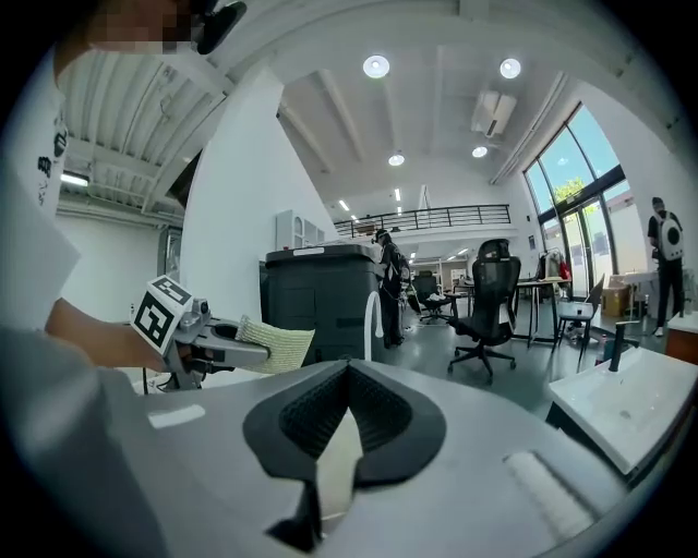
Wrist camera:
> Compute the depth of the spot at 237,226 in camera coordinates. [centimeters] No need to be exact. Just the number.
143
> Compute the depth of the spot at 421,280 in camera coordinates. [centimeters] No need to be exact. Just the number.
348
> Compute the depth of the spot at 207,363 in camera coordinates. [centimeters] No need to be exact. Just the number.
17
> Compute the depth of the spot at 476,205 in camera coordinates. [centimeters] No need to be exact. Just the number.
459
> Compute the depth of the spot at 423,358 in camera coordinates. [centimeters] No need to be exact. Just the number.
167
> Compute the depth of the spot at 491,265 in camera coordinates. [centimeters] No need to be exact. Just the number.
101
